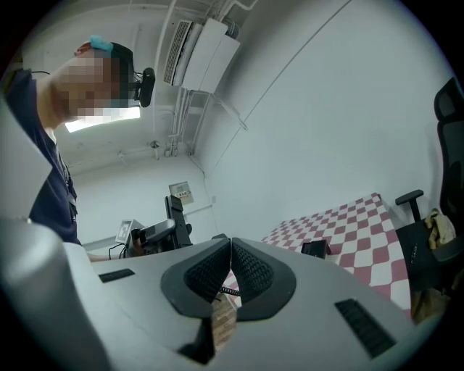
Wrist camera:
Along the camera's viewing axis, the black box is 0.343 metres out.
